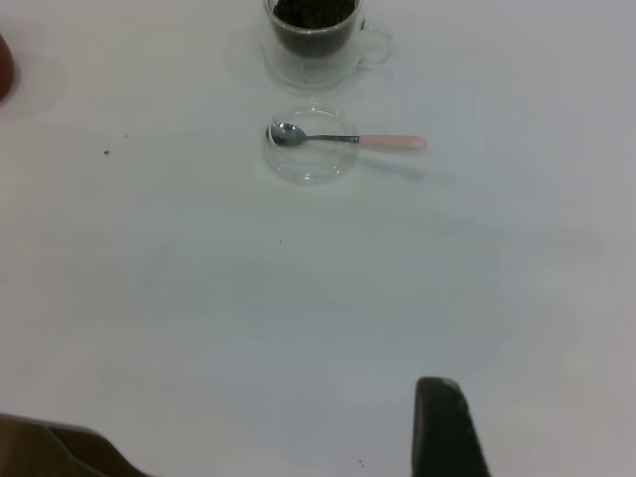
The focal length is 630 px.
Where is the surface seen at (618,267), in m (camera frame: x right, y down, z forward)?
(0.239, 0.023, 0.514)

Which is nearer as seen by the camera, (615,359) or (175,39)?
(615,359)

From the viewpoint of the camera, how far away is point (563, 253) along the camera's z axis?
1.705 ft

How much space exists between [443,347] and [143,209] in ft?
0.886

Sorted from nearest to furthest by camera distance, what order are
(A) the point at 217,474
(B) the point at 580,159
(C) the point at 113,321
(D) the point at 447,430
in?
(D) the point at 447,430, (A) the point at 217,474, (C) the point at 113,321, (B) the point at 580,159

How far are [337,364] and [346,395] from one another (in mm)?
24

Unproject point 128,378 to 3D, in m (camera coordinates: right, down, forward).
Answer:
(-0.140, 0.103, 0.468)

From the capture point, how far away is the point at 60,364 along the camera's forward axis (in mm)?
472

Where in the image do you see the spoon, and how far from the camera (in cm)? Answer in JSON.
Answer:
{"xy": [347, 138], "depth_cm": 57.3}

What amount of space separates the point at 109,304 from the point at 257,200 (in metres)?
0.148

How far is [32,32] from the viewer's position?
0.634 m

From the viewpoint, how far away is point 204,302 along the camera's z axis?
0.497 m

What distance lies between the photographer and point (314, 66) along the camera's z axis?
0.612 metres

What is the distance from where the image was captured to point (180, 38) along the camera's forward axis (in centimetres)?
63.3

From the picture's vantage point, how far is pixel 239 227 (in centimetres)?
53.0

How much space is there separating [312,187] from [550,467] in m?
0.282

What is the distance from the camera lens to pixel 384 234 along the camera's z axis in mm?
527

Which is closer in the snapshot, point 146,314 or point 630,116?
point 146,314
